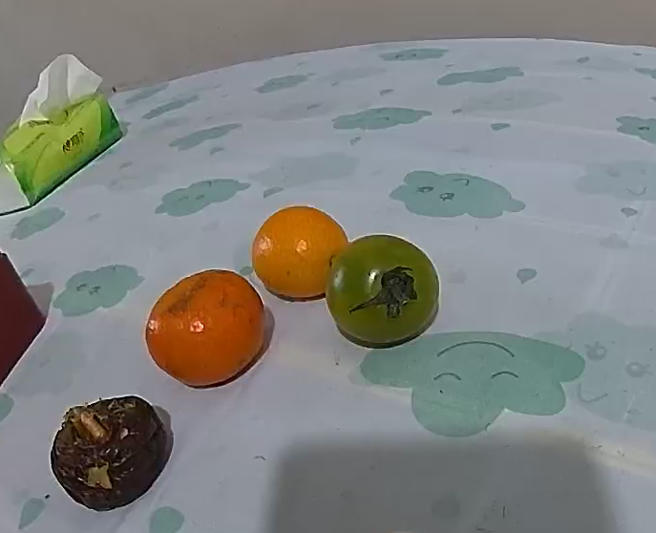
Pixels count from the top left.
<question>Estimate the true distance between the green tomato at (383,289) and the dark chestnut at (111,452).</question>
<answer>9.6 cm</answer>
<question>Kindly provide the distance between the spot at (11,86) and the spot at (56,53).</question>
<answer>28.1 cm</answer>
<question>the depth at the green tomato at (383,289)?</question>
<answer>17.9 cm</answer>
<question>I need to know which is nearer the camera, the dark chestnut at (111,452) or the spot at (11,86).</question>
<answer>The dark chestnut at (111,452)</answer>
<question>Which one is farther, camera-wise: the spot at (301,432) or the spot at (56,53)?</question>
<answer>The spot at (56,53)</answer>
